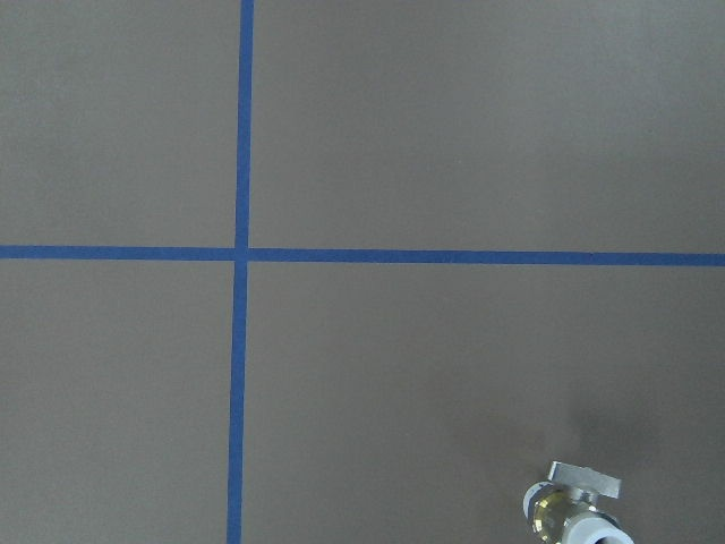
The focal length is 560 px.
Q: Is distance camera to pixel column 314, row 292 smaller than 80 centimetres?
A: Yes.
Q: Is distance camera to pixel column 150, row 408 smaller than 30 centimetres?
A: No.
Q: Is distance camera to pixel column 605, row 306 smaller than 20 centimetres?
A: No.
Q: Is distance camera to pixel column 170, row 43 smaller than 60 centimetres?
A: Yes.
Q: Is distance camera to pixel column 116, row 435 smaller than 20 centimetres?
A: No.
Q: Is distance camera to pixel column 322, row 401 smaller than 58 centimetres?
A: Yes.
